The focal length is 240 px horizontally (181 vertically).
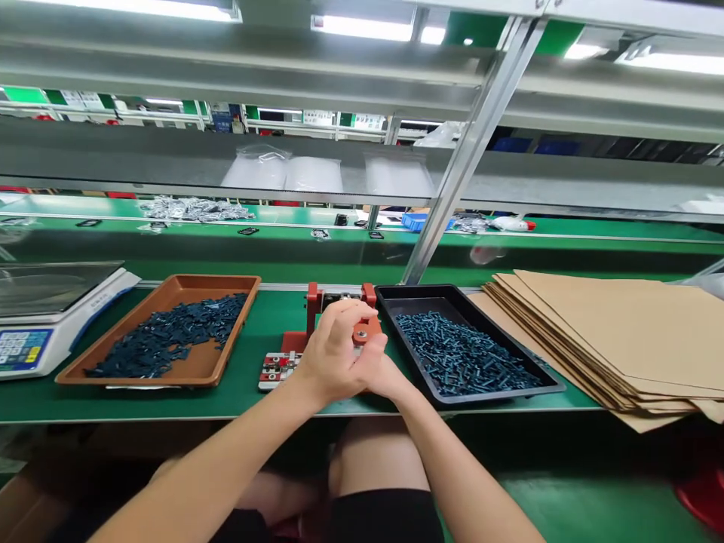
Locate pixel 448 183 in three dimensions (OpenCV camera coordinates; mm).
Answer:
(178, -247, 529)

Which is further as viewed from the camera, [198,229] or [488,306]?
[198,229]

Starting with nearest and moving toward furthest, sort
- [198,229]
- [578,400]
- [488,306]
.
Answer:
[578,400]
[488,306]
[198,229]

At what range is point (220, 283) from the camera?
0.63 metres

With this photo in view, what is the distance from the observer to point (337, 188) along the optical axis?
21.89 inches

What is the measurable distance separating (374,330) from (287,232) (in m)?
0.97

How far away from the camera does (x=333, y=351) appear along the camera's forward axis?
23.2cm

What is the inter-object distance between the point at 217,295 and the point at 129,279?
0.23 meters

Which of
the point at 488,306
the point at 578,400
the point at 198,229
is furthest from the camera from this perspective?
the point at 198,229

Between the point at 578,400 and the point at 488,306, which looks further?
the point at 488,306

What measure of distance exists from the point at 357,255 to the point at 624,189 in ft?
3.38

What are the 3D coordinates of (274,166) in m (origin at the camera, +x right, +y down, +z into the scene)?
(-0.218, -0.345, 0.559)

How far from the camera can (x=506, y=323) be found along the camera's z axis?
727 millimetres

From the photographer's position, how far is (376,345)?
25.1cm

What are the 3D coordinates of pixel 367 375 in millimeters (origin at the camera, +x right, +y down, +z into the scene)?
(4, 138, 238)

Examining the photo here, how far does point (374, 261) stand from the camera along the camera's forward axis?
4.959 ft

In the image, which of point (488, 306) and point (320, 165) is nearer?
point (320, 165)

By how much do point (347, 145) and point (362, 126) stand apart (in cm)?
371.9

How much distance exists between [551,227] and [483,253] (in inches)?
19.18

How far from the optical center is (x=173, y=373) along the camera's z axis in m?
0.40

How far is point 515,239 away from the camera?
5.338ft

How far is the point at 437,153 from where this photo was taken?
2.477 ft

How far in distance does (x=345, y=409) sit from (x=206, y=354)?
309 mm
